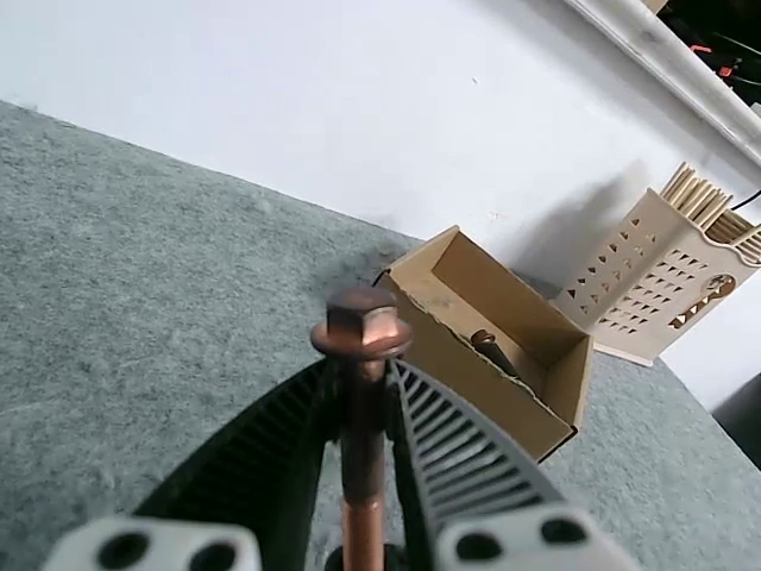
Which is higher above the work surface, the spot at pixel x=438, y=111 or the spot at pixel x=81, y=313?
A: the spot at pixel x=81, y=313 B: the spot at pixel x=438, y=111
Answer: B: the spot at pixel x=438, y=111
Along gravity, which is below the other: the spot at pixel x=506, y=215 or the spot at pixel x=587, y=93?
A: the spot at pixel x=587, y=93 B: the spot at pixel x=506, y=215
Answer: B: the spot at pixel x=506, y=215
